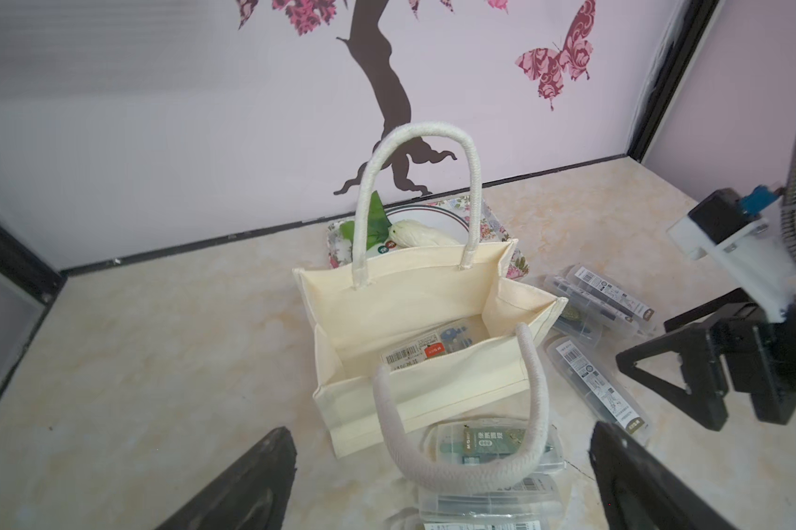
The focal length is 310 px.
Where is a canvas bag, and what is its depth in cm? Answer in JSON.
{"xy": [377, 301], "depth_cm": 35.0}
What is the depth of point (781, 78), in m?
0.546
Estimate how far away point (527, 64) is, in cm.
59.6
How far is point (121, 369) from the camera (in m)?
0.382
